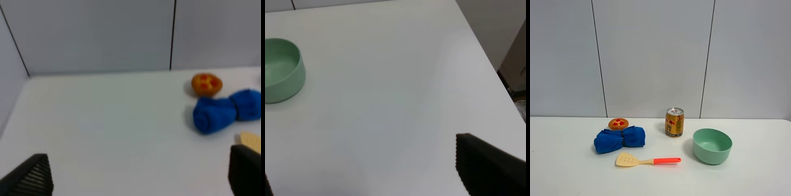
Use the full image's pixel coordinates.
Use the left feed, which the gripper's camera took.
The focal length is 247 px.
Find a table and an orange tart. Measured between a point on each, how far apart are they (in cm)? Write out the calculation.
Table: pixel (101, 123), depth ≈ 55.0 cm
Orange tart: pixel (206, 83), depth ≈ 57.2 cm
Difference across the image ≈ 25.4 cm
Depth difference = 57.2 - 55.0 = 2.2 cm
Total distance = sqrt(difference across the image^2 + depth difference^2) = sqrt(25.4^2 + 2.2^2) = 25.5 cm
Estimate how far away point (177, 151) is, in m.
0.489
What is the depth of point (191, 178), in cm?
44.5
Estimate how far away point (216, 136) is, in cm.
51.6
